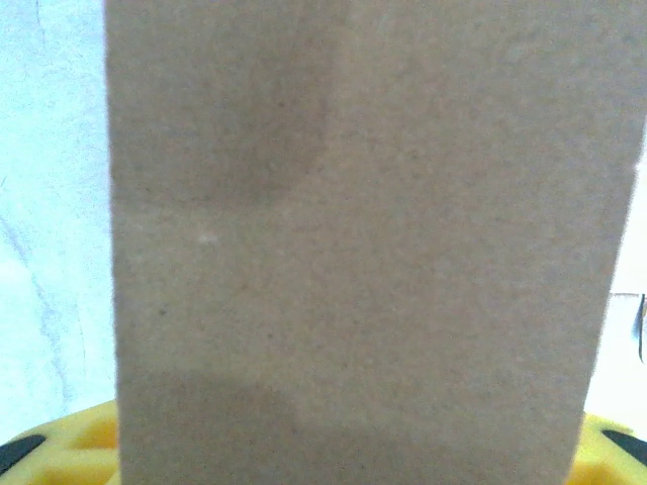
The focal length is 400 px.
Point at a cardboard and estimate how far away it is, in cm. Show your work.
Location: (371, 194)
Edge pixels: (114, 241), (618, 241)
Size in the image = 618 - 114 = 504 px
Actual size ~ 5.3 cm
Distance from the camera = focal length * actual size / size in the image = 400 * 5.3 / 504 = 4.2 cm
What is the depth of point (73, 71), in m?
0.169
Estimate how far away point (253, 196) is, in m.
0.043
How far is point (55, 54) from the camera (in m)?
0.167
